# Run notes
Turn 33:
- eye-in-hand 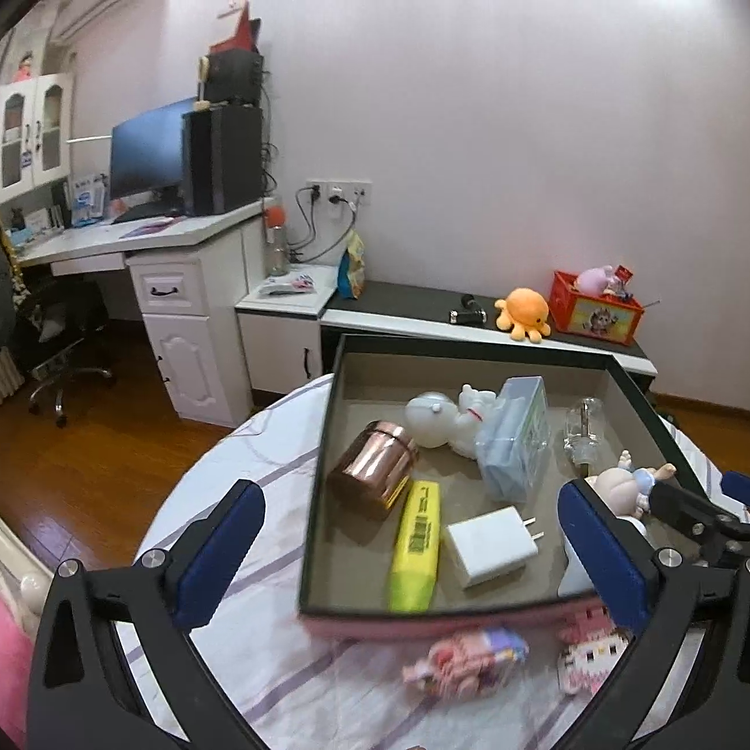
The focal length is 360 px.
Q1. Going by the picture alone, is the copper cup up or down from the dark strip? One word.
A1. up

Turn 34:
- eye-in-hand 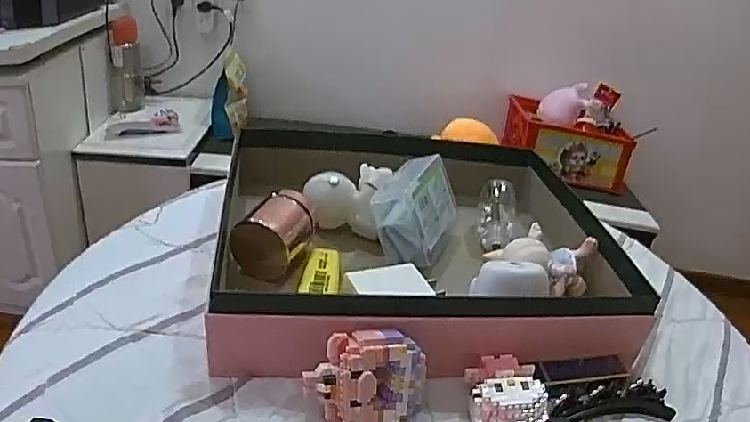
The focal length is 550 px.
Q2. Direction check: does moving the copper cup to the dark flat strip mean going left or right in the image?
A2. right

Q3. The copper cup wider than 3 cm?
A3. Yes.

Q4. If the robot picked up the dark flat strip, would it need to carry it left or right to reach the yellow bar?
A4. left

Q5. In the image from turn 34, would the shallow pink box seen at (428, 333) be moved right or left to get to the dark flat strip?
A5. right

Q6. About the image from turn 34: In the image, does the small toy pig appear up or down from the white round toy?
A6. down

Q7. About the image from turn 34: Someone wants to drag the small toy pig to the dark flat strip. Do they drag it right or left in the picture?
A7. right

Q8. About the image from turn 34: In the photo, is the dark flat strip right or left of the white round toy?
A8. right

